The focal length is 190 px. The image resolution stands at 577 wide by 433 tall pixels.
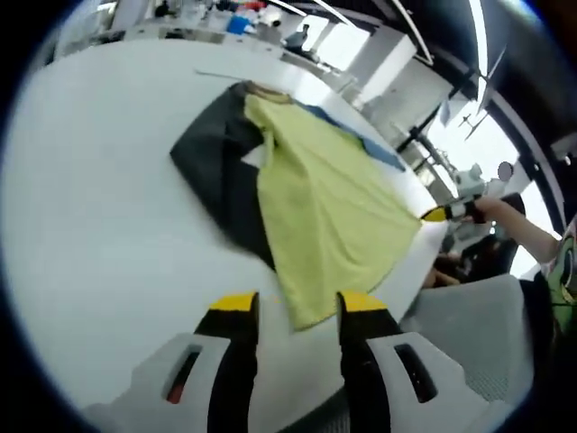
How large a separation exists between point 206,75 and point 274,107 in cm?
19.2

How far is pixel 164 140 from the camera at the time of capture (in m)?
0.164

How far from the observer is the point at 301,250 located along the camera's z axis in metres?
0.172

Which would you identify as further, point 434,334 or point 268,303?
point 434,334

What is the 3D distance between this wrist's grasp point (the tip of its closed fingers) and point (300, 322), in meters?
0.035

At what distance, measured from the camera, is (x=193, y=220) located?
137 millimetres

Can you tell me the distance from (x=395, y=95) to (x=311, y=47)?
2.663m

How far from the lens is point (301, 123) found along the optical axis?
13.45 inches

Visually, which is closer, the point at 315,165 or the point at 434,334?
the point at 434,334

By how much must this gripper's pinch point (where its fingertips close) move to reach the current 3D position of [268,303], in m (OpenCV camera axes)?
(-0.018, 0.017, 0.007)

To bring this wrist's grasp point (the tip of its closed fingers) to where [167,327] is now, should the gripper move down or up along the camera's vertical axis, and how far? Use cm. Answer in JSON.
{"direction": "down", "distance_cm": 2.2}

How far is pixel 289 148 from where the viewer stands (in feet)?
0.739

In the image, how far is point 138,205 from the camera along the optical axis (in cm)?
11.6

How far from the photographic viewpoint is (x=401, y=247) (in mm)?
270

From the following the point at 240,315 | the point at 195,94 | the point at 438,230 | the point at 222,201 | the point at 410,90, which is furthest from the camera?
the point at 410,90

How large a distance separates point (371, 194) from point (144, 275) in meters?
0.328

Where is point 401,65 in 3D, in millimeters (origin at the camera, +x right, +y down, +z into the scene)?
(2439, -3402, 2947)

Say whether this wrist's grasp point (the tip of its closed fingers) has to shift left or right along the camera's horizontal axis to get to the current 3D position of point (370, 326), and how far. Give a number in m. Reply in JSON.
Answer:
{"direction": "right", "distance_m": 0.035}

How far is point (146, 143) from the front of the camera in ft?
0.488

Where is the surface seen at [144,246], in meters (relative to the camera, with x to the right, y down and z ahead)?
(-0.109, 0.025, 0.104)

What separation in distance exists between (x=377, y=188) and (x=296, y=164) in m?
0.200

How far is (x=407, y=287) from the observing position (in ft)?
0.727

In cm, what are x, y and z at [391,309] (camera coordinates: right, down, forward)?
(11.2, 11.4, 18.4)

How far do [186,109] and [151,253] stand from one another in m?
0.213

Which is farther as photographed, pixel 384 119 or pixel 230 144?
pixel 384 119

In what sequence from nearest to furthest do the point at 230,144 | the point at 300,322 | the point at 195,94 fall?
the point at 300,322, the point at 230,144, the point at 195,94

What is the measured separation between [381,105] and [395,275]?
4.907m
